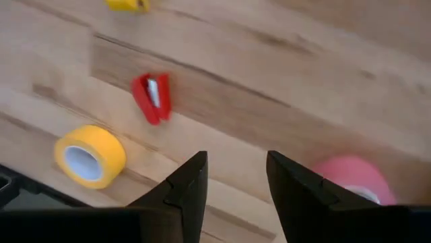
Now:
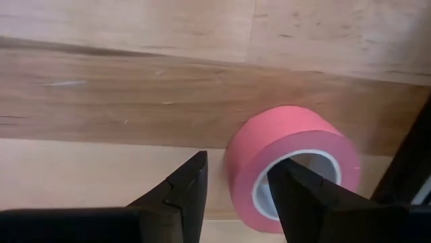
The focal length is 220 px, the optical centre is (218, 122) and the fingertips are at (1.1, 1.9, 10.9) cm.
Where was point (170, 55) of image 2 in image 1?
[303, 109]
